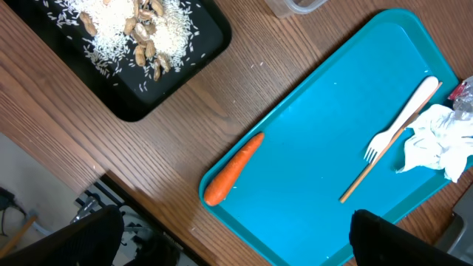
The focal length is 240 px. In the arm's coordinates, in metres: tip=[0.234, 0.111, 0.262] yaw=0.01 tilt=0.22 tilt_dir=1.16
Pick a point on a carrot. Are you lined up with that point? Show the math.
Carrot: at (217, 191)
Going straight down, the gripper lands at: (220, 109)
Offset right in the picture ≈ -0.006 m
Offset up in the picture ≈ -0.118 m
Picture right, in the arm's axes = (cos(yaw), sin(yaw)) = (cos(0.01), sin(0.01)) = (1.000, 0.010)
Picture up, in the arm's axes = (-sin(yaw), cos(yaw)) = (-0.010, 1.000)
Move = offset right · picture right + offset up · picture up = -0.006 · (1.000, 0.010) + (-0.118) · (-0.010, 1.000) = (-0.005, -0.118) m
New position = tip + move = (0.234, 0.111) + (-0.005, -0.118) = (0.229, -0.007) m
Length of the move = √((-0.005)² + (-0.118)²) = 0.118 m
Lined up (within 0.02 m)? 0.118 ≥ 0.02, so no
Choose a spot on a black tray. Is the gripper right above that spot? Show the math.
Black tray: at (128, 102)
Going straight down, the gripper lands at: (220, 109)
Offset right in the picture ≈ -0.131 m
Offset up in the picture ≈ 0.012 m
Picture right, in the arm's axes = (cos(yaw), sin(yaw)) = (cos(0.01), sin(0.01)) = (1.000, 0.010)
Picture up, in the arm's axes = (-sin(yaw), cos(yaw)) = (-0.010, 1.000)
Move = offset right · picture right + offset up · picture up = -0.131 · (1.000, 0.010) + 0.012 · (-0.010, 1.000) = (-0.131, 0.011) m
New position = tip + move = (0.234, 0.111) + (-0.131, 0.011) = (0.103, 0.122) m
Length of the move = √((-0.131)² + 0.011²) = 0.131 m
Lined up (within 0.02 m)? 0.131 ≥ 0.02, so no
